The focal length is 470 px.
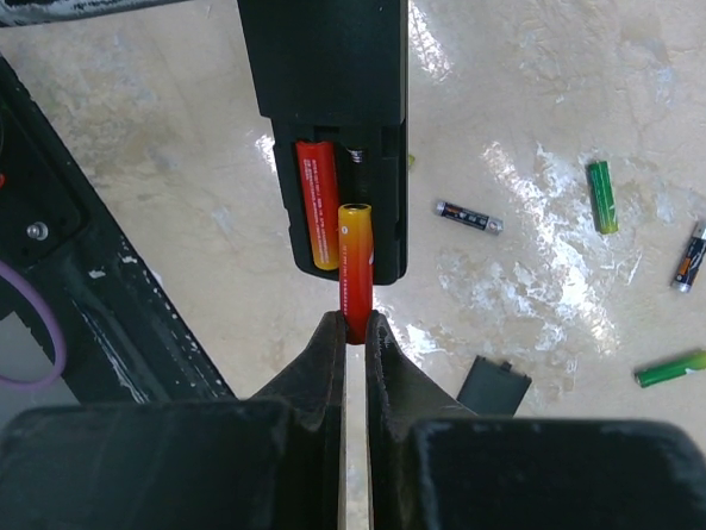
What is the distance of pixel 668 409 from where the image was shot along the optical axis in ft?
0.96

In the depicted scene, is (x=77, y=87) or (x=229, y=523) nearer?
(x=229, y=523)

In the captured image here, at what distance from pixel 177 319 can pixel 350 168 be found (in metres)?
0.26

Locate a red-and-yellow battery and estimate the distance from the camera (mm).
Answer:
[355, 254], 131 mm

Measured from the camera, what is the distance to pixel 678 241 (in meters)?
0.28

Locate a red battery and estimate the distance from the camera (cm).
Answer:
(314, 199), 13.2 cm

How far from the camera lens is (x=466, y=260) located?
30.1 centimetres

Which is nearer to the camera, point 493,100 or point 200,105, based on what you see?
point 493,100

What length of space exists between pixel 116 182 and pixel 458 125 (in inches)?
9.48

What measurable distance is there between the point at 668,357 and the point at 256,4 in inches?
12.22

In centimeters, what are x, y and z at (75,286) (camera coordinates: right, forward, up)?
(-20.6, 34.8, -1.6)

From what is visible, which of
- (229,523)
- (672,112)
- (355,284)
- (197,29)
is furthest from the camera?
(197,29)

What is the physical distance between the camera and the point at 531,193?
288 mm

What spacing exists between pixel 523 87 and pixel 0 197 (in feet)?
1.20

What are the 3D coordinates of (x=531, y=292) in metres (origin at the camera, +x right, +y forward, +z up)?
(0.114, 0.297, -0.017)

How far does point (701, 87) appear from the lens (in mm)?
262

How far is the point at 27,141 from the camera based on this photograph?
13.05 inches

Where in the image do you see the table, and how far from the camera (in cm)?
(566, 69), 27.3 cm

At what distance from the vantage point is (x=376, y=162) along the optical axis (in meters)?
0.12

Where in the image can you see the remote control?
(330, 69)

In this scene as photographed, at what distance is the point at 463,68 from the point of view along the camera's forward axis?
283 millimetres

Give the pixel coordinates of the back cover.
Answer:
(495,386)
